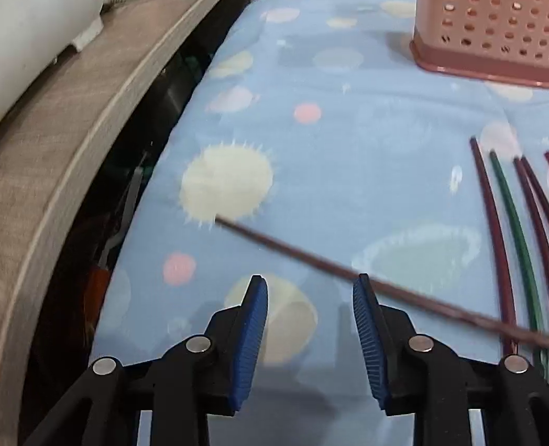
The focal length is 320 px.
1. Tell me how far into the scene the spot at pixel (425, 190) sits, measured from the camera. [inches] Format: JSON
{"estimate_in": 6.9}
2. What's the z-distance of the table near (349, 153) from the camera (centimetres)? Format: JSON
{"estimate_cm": 19.9}
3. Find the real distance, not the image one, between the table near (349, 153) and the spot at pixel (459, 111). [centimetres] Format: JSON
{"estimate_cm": 9.8}
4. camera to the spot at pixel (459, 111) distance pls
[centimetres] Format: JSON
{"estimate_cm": 20.3}
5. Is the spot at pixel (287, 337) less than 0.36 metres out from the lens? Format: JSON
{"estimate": true}
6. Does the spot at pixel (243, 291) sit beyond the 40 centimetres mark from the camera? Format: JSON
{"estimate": false}
